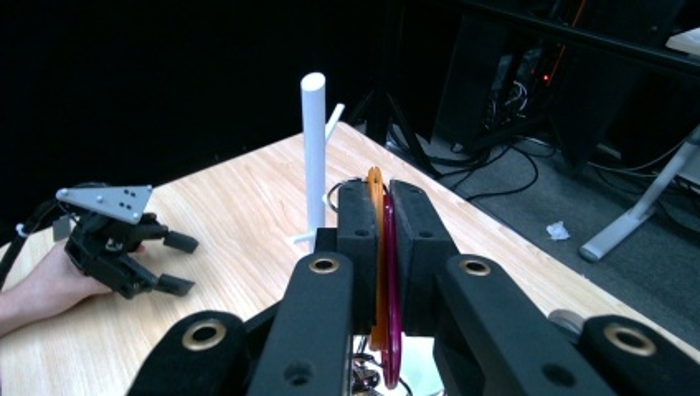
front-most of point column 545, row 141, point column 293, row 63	point column 293, row 63
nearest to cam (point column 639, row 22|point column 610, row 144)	point column 639, row 22
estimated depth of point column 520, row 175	5.6 ft
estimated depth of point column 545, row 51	5.7 ft
